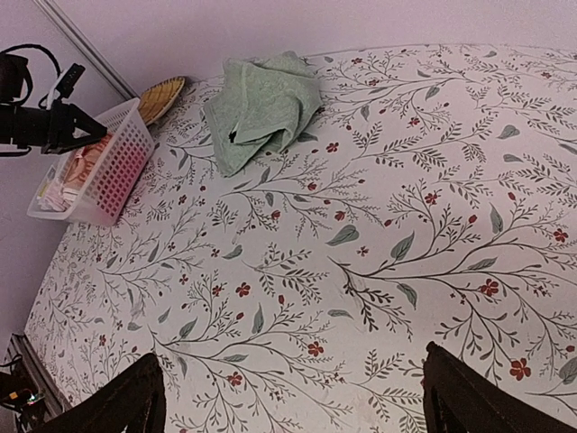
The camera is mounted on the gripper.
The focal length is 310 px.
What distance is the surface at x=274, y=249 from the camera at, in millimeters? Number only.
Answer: 332
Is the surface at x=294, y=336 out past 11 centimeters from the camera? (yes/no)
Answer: Yes
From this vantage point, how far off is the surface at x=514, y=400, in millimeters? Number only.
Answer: 53
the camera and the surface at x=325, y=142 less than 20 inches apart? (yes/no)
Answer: Yes
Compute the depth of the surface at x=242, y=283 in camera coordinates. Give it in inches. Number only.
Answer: 12.8
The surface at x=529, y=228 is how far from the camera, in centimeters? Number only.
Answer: 22.4
